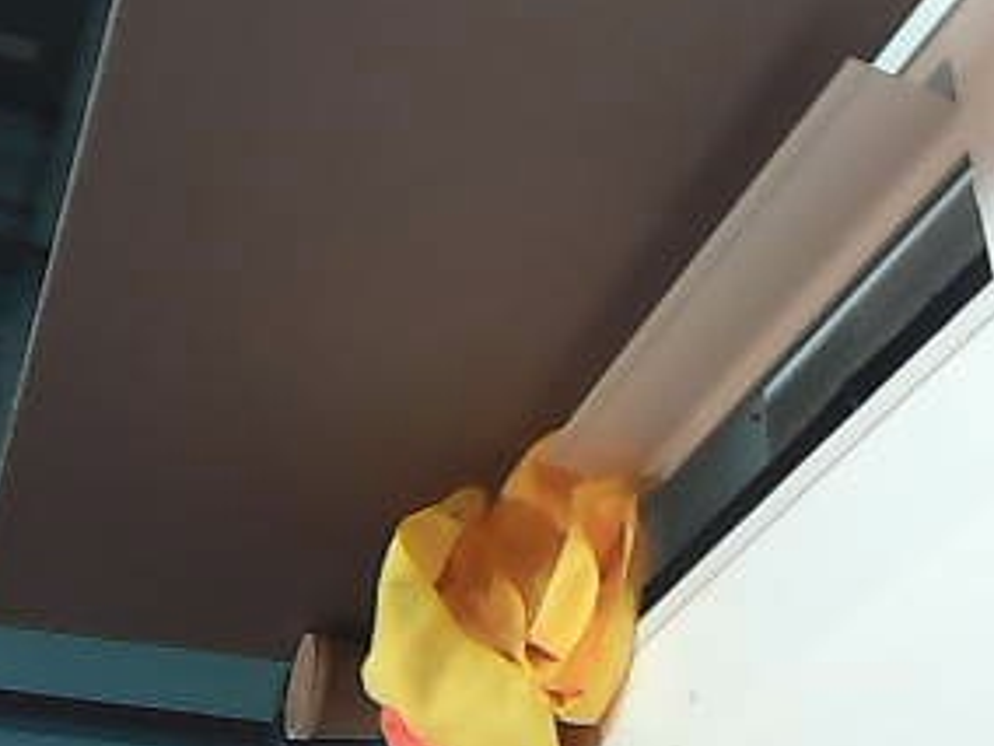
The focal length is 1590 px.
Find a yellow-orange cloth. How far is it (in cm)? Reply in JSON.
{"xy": [502, 597], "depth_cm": 93.8}
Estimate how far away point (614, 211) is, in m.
0.786
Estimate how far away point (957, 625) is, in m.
0.601
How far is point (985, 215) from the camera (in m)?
0.642
